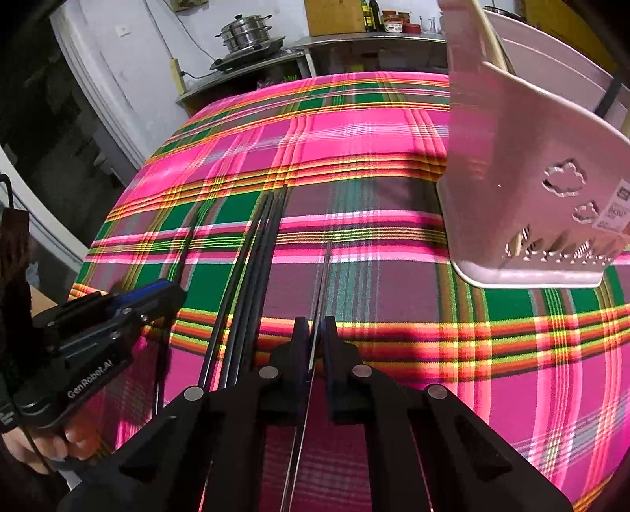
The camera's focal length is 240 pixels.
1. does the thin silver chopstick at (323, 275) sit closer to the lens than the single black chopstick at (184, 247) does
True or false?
true
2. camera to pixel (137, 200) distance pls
~27.8 cm
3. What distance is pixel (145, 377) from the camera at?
~13.6 cm
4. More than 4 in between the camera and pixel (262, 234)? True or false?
true
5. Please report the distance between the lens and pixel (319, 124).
~24.5 cm
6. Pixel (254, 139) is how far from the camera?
~26.4 cm
